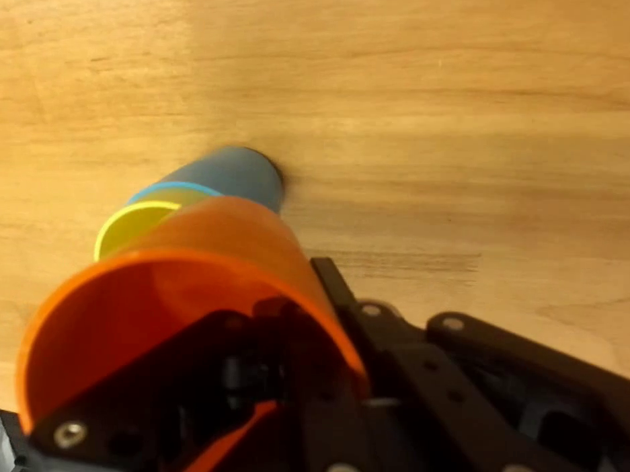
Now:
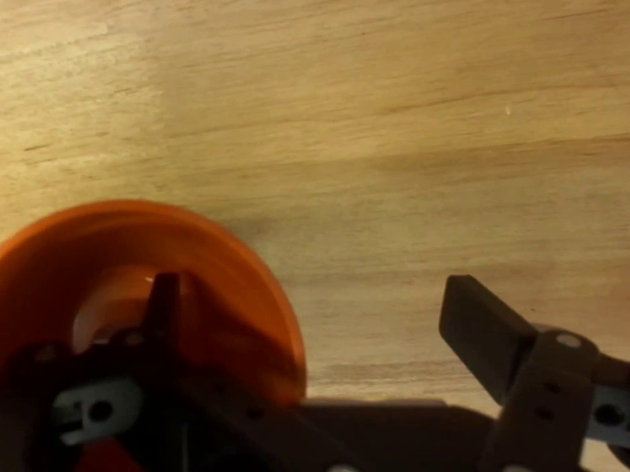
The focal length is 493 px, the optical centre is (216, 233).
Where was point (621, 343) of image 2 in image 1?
[513, 252]
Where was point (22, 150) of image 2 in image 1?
[89, 60]
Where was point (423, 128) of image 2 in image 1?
[377, 71]
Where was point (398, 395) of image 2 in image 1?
[345, 276]
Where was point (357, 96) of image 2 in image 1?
[330, 41]
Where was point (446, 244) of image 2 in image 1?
[388, 162]
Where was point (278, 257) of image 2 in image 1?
[265, 160]
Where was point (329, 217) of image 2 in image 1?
[304, 133]
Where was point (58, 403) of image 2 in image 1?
on the gripper
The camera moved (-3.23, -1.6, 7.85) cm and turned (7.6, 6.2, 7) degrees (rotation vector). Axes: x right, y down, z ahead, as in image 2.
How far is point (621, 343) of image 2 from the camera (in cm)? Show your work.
Same point in image 1: (513, 252)
Lens distortion: small
Corrected for the turn = (513, 252) rotated by (-7.6, -6.2, -7) degrees = (451, 283)
Disparity in x = 451 - 621 = -170 px
Pixels from centre = 451 - 216 = 235 px
Depth = (focal length * move right - pixels from centre * move ahead) / disparity = (493 * (-3.23) - 235 * 7.85) / (-170) = (-1592.39 - 1844.75) / (-170) = -3437.14 / (-170) = 20.2 cm
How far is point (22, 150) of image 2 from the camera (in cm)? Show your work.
Same point in image 1: (89, 60)
Lens distortion: small
Corrected for the turn = (89, 60) rotated by (-7.6, -6.2, -7) degrees = (19, 145)
Disparity in y = 145 - 150 = -5 px, too small to triangulate
Estimated depth ≈ 21.3 cm
